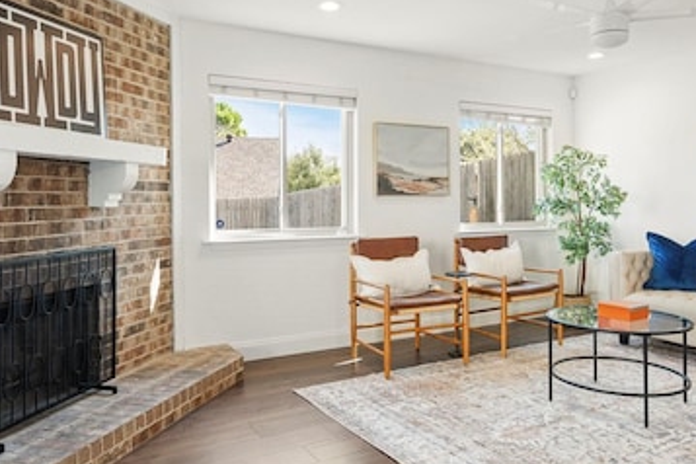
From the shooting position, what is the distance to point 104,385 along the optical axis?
340cm

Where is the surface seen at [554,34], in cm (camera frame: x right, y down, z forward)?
(157, -151, 438)

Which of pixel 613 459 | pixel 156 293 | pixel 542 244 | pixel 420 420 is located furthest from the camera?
pixel 542 244

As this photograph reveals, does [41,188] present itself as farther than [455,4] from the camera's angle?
No

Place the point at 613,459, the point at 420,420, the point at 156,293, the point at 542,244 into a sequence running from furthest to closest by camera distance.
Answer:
the point at 542,244, the point at 156,293, the point at 420,420, the point at 613,459

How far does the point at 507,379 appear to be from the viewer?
12.8 feet

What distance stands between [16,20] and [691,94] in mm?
4970

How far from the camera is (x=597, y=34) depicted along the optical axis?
325 cm

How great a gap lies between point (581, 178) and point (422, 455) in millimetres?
3603

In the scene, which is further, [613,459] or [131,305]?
[131,305]

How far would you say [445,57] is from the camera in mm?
5224

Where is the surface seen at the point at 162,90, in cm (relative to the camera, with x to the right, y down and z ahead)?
(-125, -96, 405)

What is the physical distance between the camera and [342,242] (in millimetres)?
4863

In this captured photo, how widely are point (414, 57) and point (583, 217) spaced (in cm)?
215

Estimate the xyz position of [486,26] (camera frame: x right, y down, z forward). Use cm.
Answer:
(101, -151, 423)

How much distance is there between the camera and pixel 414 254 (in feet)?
16.1

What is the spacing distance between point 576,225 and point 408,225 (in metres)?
1.54

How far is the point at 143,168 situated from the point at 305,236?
1364 mm

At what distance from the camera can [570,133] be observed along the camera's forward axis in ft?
19.9

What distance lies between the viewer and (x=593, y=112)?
5.84 metres

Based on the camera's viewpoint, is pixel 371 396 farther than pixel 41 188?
Yes

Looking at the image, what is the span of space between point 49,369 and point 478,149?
4.01 meters

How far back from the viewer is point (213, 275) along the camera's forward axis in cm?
437
